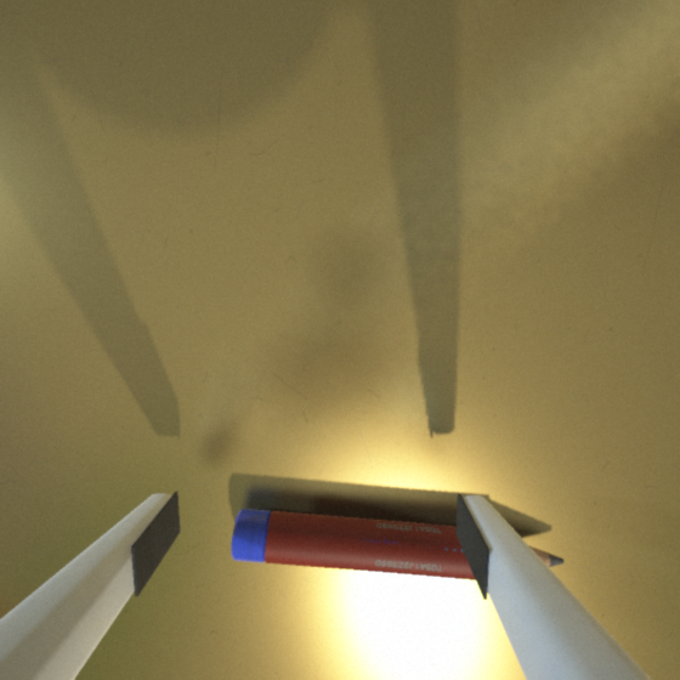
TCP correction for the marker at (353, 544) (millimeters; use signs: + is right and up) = (+12, -17)
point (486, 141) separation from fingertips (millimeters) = 134
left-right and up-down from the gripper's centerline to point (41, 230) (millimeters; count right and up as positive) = (-97, +91)
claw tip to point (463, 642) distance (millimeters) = 94
